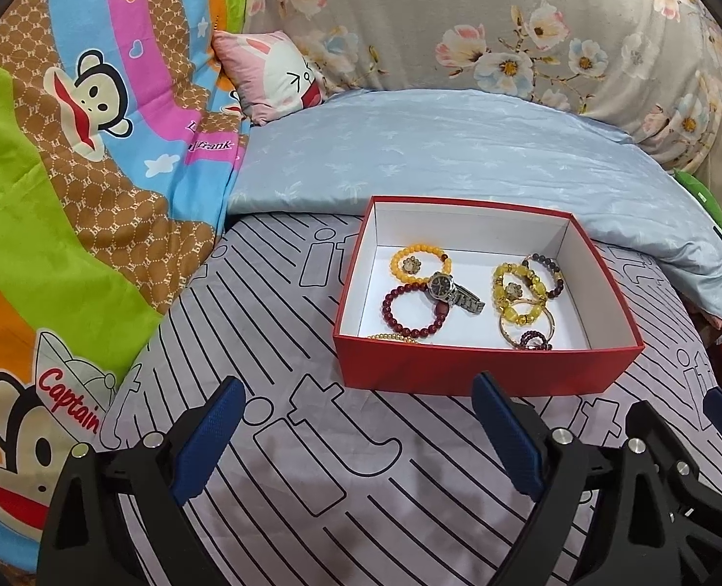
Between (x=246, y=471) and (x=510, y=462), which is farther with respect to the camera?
(x=246, y=471)

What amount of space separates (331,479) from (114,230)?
1.211ft

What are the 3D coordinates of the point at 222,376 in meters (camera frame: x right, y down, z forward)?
(-0.118, 0.071, 0.229)

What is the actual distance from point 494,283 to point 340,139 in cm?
42.8

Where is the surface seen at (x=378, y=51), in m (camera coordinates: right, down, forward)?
(0.063, -0.829, 0.783)

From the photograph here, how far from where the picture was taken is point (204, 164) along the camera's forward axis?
423mm

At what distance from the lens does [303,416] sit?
205 mm

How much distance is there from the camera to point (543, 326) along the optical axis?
0.242m

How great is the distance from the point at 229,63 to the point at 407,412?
93.7cm

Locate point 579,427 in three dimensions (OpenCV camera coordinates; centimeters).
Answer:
(17.1, 10.5, 17.0)

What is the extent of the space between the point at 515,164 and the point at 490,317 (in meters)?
0.338

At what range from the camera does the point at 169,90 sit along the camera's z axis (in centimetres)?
41.3

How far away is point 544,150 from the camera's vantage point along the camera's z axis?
50.1 cm

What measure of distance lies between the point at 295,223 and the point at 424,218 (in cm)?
17.7

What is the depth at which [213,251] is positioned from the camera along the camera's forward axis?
370mm

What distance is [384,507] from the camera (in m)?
0.155

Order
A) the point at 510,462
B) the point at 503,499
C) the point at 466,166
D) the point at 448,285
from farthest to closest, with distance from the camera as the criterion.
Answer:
the point at 466,166
the point at 448,285
the point at 503,499
the point at 510,462

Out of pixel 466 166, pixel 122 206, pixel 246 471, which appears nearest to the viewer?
pixel 246 471

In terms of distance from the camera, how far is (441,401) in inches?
8.11

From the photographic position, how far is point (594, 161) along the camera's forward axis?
1.629ft

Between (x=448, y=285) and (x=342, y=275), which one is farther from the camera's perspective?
(x=342, y=275)

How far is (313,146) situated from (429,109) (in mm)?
436

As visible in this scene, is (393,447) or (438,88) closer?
(393,447)
